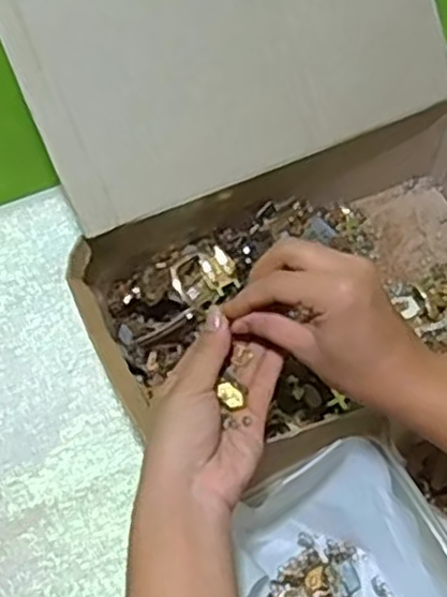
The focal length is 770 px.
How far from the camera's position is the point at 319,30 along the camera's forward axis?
589mm

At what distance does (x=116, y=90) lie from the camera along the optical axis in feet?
1.831

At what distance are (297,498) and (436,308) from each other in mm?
189

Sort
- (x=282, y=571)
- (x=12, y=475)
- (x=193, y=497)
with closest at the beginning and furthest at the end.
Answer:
(x=193, y=497)
(x=282, y=571)
(x=12, y=475)

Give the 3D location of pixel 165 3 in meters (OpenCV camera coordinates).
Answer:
(-0.041, -0.212, 0.560)

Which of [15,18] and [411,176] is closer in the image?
[15,18]

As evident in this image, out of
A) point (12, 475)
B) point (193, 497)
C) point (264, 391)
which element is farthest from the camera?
point (12, 475)

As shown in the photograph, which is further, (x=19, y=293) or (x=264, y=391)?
(x=19, y=293)

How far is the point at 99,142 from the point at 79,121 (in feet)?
0.062

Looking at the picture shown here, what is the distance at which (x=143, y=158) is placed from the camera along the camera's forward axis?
565 millimetres

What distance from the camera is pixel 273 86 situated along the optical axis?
1.925 feet

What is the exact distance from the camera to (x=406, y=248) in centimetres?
66.6

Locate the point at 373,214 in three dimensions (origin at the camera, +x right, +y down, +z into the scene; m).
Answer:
(0.134, -0.075, 0.684)

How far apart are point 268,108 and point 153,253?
0.146 m

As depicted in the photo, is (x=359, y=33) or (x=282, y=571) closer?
(x=282, y=571)

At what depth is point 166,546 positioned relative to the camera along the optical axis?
0.383 metres

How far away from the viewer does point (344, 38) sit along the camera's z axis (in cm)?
59.2

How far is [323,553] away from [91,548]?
0.537ft

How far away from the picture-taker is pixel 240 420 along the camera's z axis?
44.1 cm

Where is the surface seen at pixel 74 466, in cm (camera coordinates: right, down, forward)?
(-11.1, 12.6, 58.7)

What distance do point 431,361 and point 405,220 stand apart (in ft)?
0.954

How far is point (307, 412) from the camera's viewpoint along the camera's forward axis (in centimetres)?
56.3

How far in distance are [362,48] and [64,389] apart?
35.4cm
